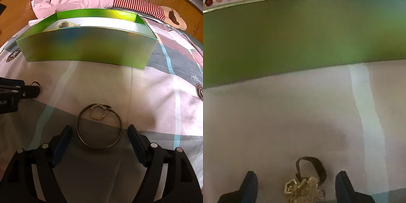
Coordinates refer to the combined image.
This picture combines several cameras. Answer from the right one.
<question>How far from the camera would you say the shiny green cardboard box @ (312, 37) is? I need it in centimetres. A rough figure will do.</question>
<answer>12 cm.</answer>
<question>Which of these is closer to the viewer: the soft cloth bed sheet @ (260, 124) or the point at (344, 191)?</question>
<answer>The point at (344, 191).</answer>
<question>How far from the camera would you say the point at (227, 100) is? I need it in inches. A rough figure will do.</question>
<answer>6 in.</answer>
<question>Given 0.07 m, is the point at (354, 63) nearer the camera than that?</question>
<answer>No.</answer>
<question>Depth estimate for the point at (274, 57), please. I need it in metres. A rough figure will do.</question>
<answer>0.13 m.</answer>
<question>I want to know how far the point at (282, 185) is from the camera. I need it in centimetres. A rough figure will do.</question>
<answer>12 cm.</answer>
